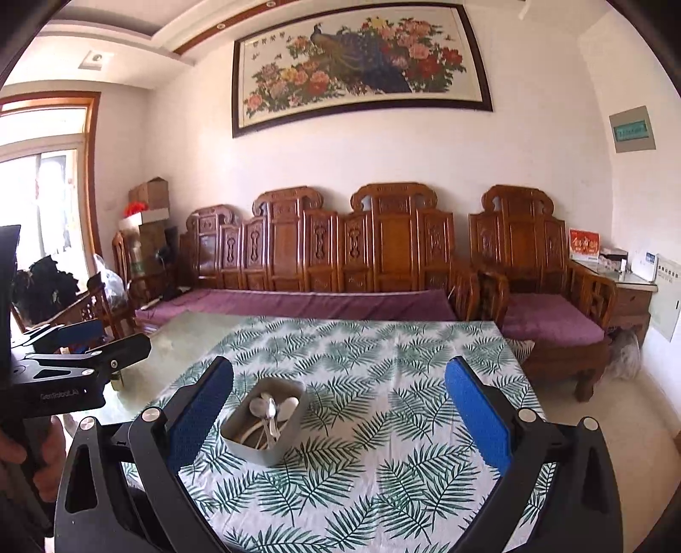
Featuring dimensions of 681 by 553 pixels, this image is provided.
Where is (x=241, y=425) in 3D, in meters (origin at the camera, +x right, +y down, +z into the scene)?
(-0.204, 0.291, 0.470)

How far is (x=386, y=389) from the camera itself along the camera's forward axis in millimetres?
586

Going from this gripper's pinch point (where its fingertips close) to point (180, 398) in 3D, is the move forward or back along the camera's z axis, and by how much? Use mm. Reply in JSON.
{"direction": "back", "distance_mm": 49}

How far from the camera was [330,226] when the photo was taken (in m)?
1.599

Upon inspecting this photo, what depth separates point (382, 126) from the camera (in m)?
1.387

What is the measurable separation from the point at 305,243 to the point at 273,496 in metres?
1.473

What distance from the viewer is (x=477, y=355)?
25.86 inches

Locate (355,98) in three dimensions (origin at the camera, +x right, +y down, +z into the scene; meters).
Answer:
(0.103, -1.200, 1.347)

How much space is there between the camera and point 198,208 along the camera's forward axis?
1.887 m

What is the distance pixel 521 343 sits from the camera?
0.823m

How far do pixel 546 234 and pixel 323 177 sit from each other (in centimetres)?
147.3

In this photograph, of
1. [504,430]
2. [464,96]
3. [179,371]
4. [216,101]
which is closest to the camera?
[504,430]

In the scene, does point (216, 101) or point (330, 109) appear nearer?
point (330, 109)

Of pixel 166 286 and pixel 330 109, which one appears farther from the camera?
pixel 166 286

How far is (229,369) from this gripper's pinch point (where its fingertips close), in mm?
56

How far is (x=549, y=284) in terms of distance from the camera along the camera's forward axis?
123.5cm

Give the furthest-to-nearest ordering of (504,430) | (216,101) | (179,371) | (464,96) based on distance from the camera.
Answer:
(216,101) > (464,96) > (179,371) > (504,430)

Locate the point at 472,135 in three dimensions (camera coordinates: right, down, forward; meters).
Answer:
(0.815, -0.928, 1.255)

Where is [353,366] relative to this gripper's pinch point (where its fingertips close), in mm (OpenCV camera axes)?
(37, 178, 562)

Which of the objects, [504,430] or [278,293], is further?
[278,293]

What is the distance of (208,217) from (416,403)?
6.401 ft

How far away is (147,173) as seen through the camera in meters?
1.928

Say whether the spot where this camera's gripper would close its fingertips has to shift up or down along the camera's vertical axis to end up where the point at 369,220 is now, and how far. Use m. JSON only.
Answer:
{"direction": "up", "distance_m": 0.434}

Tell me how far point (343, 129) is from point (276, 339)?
1.341 m

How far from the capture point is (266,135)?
1.577m

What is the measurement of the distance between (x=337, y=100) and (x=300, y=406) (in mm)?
1697

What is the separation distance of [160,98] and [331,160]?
2.089m
